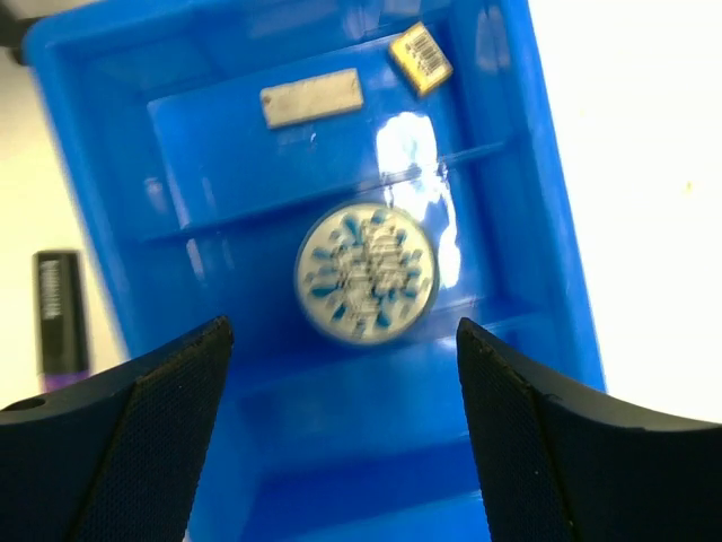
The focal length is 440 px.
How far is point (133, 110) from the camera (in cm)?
23.2
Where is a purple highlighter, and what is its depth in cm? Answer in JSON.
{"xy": [59, 294], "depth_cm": 25.7}
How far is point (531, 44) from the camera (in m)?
0.17
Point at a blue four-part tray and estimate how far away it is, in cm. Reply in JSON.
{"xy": [340, 443], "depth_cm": 27.7}
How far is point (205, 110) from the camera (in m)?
0.25
